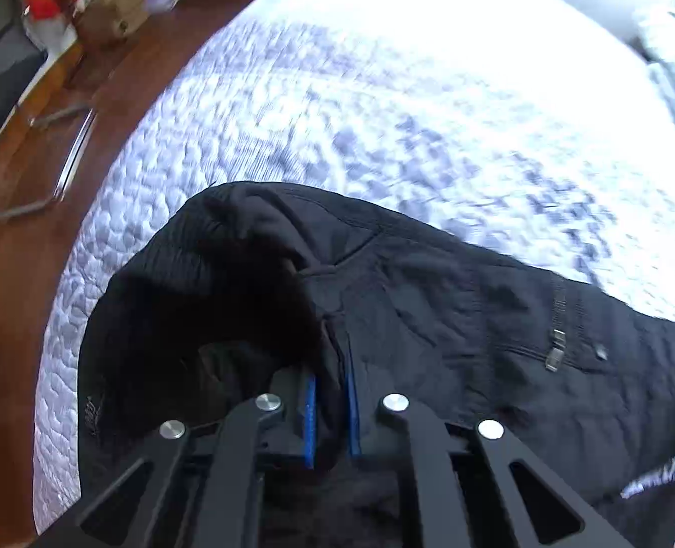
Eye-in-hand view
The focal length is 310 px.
Query: Who's closer to the camera, the surface at (544, 373) or the surface at (294, 33)?
Result: The surface at (544, 373), it seems.
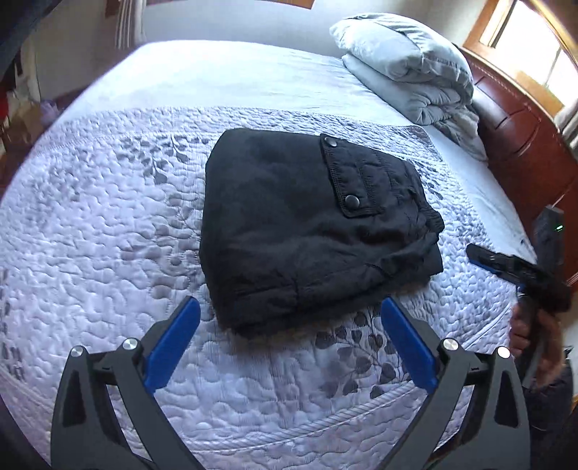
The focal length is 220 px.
Query: Who's closer to the camera, the surface at (345, 77) or the surface at (224, 222)?
Result: The surface at (224, 222), it seems.
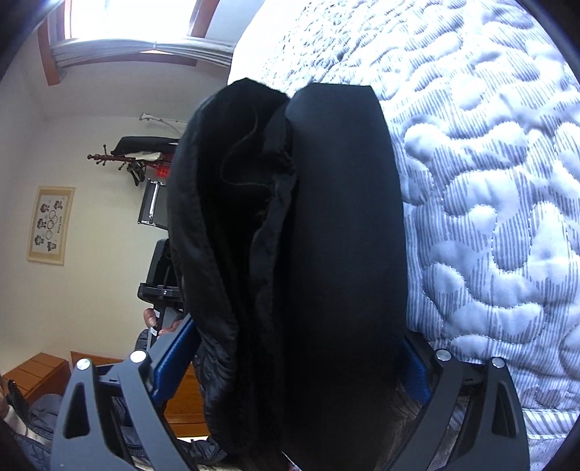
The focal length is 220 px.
Query: Who's closer to the camera, the surface at (122, 223) or the surface at (341, 107)?
Result: The surface at (341, 107), it seems.
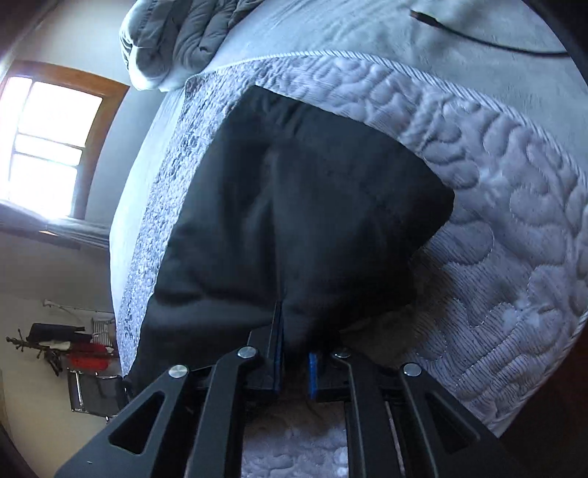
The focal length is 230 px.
Query: Who's closer to the camera, the surface at (147, 227) or the surface at (123, 182)?
Result: The surface at (147, 227), it seems.
